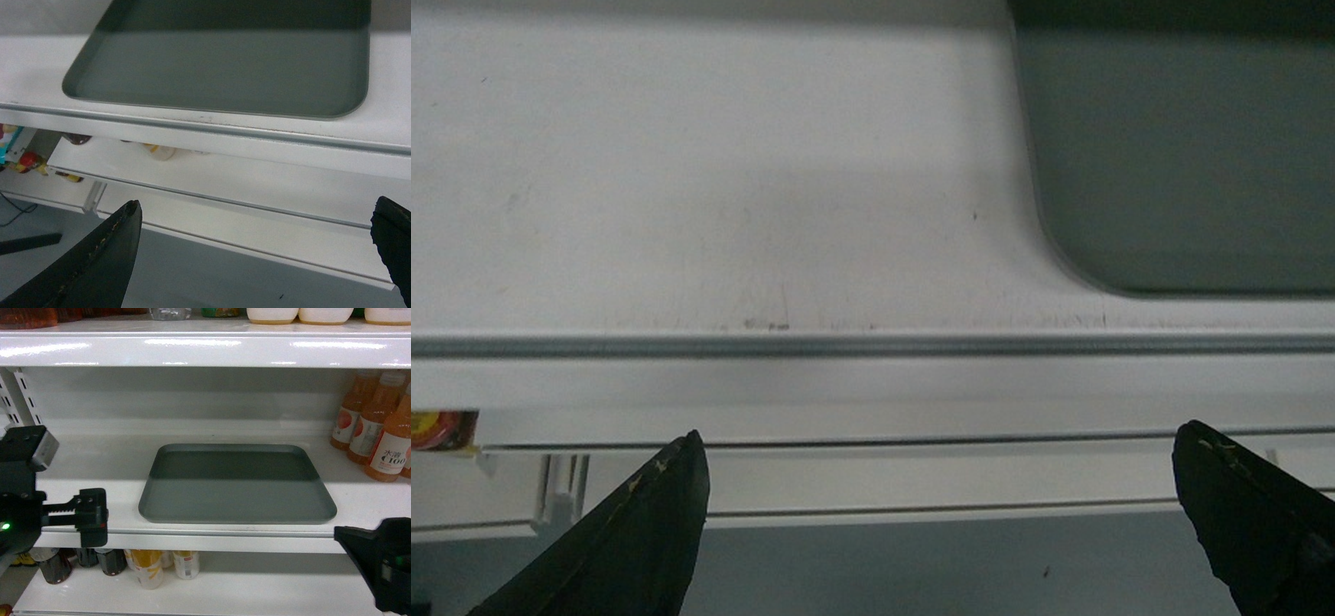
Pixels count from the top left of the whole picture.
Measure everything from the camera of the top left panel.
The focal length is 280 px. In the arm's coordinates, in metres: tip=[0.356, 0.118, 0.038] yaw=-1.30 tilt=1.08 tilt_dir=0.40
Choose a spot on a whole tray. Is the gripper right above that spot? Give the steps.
Whole tray: pixel (229, 45)
Where the gripper would land: (280, 263)
Offset right in the picture ≈ -0.041 m
Offset up in the picture ≈ 0.245 m
Picture right, in the arm's axes = (cos(yaw), sin(yaw)) = (cos(-1.30), sin(-1.30)) = (0.267, -0.964)
Picture up, in the arm's axes = (-sin(yaw), cos(yaw)) = (0.964, 0.267)
Move = offset right × picture right + offset up × picture up = -0.041 × (0.267, -0.964) + 0.245 × (0.964, 0.267) = (0.225, 0.105) m
Goal = tip + move = (0.356, 0.118) + (0.225, 0.105) = (0.581, 0.223) m
Length of the move = √(0.225² + 0.105²) = 0.248 m
Lined up (within 0.02 m)? 0.248 ≥ 0.02, so no
